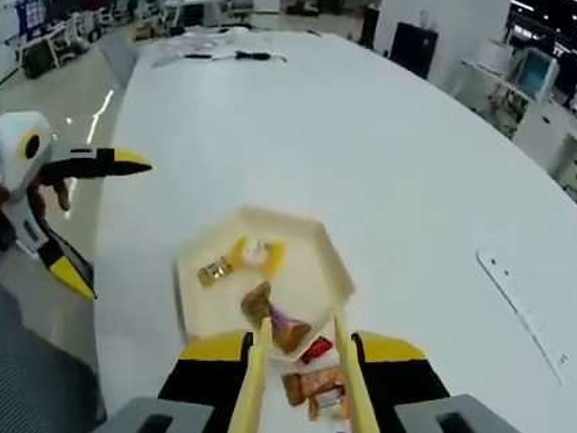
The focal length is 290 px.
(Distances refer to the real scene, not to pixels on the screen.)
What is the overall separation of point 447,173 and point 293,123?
0.375 meters

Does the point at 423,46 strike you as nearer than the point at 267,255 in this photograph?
No

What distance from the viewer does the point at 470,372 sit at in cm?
27.7

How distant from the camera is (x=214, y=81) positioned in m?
0.823

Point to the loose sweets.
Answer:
(319, 388)

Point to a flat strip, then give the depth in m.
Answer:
(521, 313), 0.330 m

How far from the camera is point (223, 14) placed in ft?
14.417

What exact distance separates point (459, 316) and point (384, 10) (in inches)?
130.15

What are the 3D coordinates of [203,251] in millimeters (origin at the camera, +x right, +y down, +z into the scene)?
(-114, 47, 371)

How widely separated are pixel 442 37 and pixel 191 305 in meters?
2.888

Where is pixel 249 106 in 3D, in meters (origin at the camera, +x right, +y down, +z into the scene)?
(-0.102, -0.280, 0.695)

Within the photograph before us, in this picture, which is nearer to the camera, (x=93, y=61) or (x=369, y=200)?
(x=369, y=200)

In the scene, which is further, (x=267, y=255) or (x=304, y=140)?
(x=304, y=140)

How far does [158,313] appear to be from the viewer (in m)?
0.316

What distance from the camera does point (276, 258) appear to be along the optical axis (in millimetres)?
368

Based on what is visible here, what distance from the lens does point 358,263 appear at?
393mm

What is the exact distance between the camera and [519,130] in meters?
1.612

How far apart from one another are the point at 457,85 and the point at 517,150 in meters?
2.056

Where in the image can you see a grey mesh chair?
(19,377)

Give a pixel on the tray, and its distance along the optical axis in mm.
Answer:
(298,256), 387 mm

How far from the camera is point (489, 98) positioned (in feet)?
7.919
